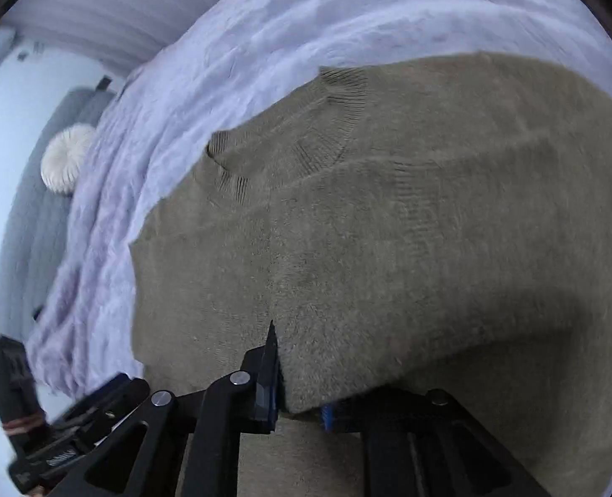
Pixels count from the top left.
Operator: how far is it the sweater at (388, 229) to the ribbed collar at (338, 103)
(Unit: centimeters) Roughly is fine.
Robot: ~11cm
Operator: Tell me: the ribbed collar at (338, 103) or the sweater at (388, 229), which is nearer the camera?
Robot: the sweater
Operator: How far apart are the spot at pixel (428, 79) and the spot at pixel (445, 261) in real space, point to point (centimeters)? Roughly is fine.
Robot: ~11cm
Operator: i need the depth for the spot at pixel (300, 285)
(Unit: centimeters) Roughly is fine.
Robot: ~9cm
